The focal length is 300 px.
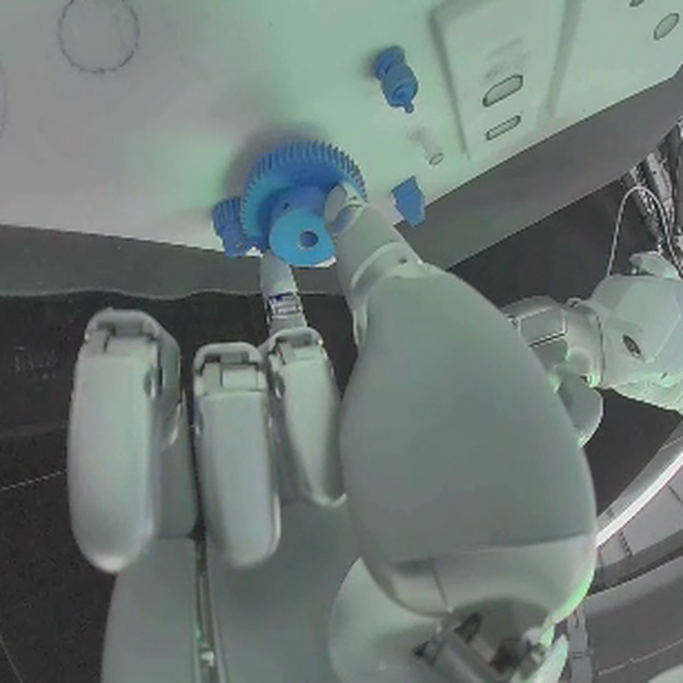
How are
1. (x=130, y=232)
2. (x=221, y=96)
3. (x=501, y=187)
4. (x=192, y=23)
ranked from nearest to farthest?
1. (x=192, y=23)
2. (x=221, y=96)
3. (x=130, y=232)
4. (x=501, y=187)

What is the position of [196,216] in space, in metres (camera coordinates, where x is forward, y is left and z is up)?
(0.149, 0.080, 0.053)

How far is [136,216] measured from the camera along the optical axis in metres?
0.126

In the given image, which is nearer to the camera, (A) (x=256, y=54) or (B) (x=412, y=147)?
(A) (x=256, y=54)

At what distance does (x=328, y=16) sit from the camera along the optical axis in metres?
0.073

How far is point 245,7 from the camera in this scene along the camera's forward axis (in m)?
0.062

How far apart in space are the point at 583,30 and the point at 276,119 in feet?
0.496

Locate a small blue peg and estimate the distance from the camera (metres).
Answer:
[394,76], 0.094 metres

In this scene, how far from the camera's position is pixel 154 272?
7.27 inches

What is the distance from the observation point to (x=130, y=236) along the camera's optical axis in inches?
5.40

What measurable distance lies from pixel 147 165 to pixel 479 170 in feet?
0.765

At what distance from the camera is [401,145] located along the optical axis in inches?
6.19

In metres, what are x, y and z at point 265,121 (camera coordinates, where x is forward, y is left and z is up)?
(0.108, 0.032, 0.072)

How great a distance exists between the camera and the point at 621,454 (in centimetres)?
91.4

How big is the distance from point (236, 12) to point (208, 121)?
40 millimetres

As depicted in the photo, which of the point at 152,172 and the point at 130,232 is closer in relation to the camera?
the point at 152,172

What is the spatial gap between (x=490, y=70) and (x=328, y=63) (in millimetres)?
77

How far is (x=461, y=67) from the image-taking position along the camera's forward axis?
100 millimetres
